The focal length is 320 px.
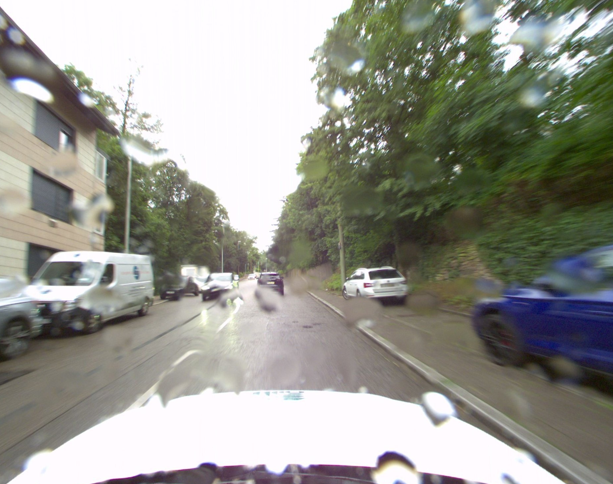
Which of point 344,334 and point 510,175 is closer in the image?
point 344,334

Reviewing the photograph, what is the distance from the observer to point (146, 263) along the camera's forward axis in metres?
12.4

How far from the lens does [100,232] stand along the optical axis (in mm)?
15326

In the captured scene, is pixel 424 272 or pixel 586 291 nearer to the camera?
pixel 586 291

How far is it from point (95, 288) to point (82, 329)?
1.18m

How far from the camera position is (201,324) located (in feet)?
30.4

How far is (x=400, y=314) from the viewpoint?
992 centimetres

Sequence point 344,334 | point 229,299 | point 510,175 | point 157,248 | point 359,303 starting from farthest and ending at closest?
1. point 157,248
2. point 229,299
3. point 359,303
4. point 510,175
5. point 344,334

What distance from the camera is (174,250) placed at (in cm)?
2741

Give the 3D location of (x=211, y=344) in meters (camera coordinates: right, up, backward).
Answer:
(-2.15, -2.27, -6.82)

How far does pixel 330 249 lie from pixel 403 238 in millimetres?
12453

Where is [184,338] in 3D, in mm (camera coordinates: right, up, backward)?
(-3005, -2327, -7383)

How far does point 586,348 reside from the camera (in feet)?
11.7

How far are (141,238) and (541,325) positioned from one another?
2147cm

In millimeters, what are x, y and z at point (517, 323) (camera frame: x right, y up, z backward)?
(2724, -1073, -4456)

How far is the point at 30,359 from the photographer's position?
568 cm

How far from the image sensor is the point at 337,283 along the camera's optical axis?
21.8m

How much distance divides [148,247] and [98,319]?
14.1 meters

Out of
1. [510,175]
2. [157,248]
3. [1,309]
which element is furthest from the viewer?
[157,248]

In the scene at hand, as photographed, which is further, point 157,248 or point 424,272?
point 157,248

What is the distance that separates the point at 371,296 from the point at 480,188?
5.16 meters

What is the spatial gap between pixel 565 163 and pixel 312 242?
3115cm

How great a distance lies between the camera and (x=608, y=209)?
7.13 metres
